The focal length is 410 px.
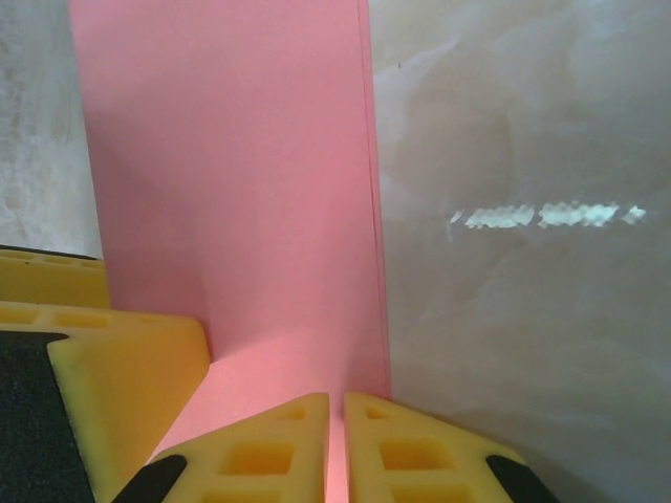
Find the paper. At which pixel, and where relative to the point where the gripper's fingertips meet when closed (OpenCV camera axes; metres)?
[232,189], offset (-0.026, -0.052, 0.009)

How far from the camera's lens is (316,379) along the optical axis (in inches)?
3.83

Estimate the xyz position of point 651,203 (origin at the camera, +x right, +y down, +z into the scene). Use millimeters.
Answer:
(42, -7, 55)

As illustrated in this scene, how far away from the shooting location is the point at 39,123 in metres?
0.218

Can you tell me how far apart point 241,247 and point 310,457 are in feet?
0.183

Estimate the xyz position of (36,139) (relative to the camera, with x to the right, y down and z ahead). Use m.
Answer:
(-0.166, -0.064, 0.226)

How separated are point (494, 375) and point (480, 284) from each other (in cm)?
1.6

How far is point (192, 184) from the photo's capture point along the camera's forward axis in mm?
109

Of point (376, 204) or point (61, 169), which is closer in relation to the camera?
point (376, 204)

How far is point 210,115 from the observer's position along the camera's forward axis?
0.337 ft

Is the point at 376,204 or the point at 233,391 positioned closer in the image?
the point at 376,204

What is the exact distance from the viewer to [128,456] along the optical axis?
8.5cm

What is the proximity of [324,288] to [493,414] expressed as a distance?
0.137 feet

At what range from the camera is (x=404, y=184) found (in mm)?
79

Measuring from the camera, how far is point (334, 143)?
3.40 inches

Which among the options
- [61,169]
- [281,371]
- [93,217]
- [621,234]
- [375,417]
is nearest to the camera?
[621,234]

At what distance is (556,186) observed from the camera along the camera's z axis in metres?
0.062

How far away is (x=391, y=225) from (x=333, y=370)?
36 mm
